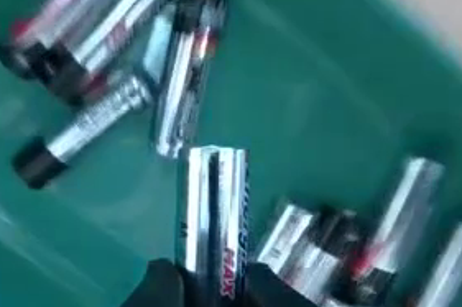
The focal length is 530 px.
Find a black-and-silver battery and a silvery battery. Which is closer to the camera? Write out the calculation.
Black-and-silver battery: pixel (212, 192), depth: about 10.1 cm
Silvery battery: pixel (392, 245), depth: about 17.1 cm
Compare the depths: 10.1 < 17.1
Closer to the camera: black-and-silver battery
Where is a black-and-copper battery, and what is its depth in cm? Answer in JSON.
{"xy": [201, 4], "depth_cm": 15.8}
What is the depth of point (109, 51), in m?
0.16
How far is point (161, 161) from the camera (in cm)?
17.8
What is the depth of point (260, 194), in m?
0.18
